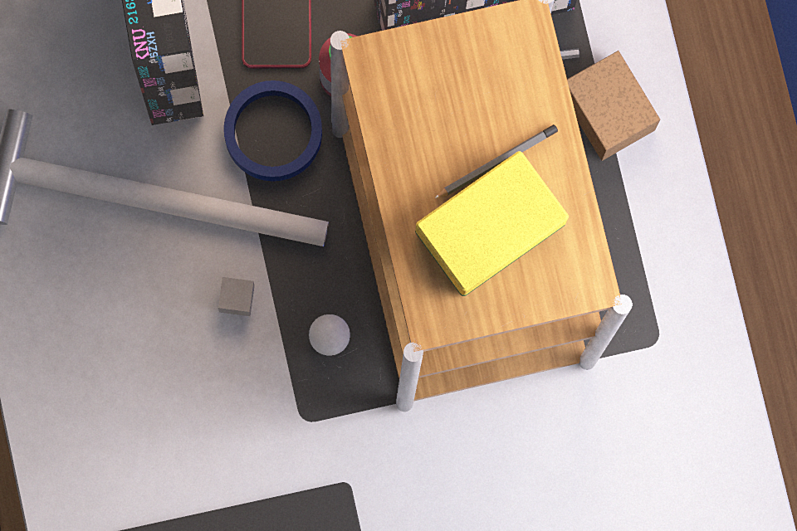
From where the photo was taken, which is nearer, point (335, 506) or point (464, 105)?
point (464, 105)

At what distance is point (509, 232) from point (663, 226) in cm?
45.7

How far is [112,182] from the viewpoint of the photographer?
2.972m

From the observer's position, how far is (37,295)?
297.8cm

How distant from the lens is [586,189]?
103.02 inches

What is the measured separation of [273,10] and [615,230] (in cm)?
40.1

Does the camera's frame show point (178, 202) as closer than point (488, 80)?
No

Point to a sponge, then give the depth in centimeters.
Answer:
[491,223], 257.6 centimeters

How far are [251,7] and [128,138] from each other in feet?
0.583

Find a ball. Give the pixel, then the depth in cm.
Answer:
(329,334), 293.7 cm

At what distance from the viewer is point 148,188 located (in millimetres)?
2972

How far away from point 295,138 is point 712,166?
78.6cm

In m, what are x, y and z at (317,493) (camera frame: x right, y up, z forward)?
(-0.078, -0.219, 2.940)

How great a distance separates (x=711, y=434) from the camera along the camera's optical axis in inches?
116.87

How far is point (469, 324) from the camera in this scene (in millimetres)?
2596

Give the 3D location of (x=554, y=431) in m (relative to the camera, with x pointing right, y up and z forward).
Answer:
(0.151, -0.161, 2.966)

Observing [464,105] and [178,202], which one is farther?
[178,202]

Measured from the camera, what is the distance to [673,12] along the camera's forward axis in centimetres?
366.2

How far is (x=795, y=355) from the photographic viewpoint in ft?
11.807
